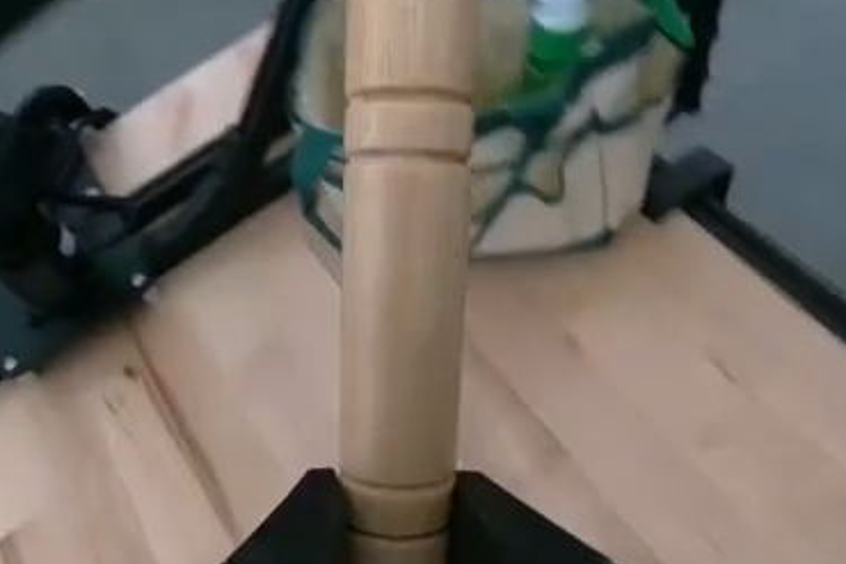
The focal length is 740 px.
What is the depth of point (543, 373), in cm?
42.8
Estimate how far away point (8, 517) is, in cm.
48.4
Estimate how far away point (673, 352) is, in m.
0.412
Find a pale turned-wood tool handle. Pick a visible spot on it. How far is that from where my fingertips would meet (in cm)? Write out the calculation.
Where the fingertips would meet: pixel (399, 513), depth ≈ 11.0 cm
Pale turned-wood tool handle: pixel (412, 3), depth ≈ 8.6 cm
Ahead = object depth - fingertip depth = 8.6 - 11.0 = -2.4 cm
Right of the fingertips ≈ -0.1 cm
Down from the fingertips ≈ -6.3 cm
Straight-line distance = √(ahead² + right² + down²) = √((-2.4)² + (-0.1)² + (-6.3)²) = 6.7 cm
